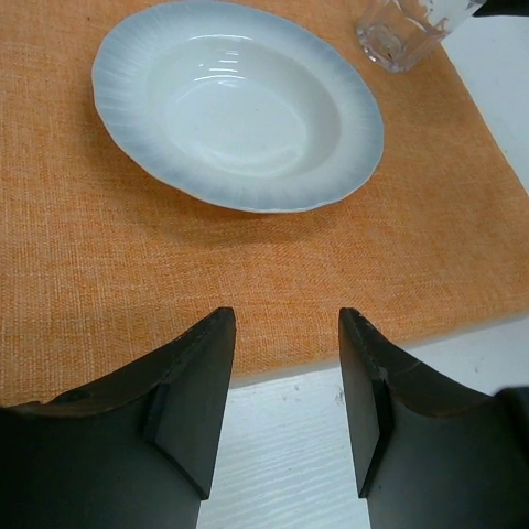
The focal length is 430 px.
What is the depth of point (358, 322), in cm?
12.7
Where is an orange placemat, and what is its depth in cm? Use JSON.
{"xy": [87, 261], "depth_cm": 21.7}
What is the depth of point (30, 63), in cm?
25.8
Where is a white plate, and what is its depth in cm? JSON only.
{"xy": [229, 101], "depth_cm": 29.4}
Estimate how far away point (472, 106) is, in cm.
41.0
